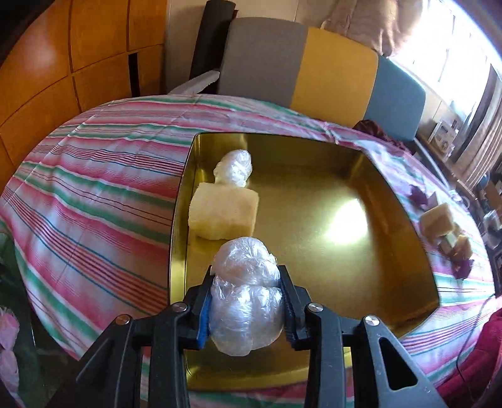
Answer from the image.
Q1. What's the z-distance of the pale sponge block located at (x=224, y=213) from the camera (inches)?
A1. Its depth is about 6.9 inches.

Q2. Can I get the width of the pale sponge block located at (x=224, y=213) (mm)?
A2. 62 millimetres, roughly.

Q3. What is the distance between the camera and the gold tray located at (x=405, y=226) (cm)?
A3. Close to 19.0 centimetres.

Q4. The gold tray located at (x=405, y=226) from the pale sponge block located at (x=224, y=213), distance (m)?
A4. It comes to 0.229 metres.

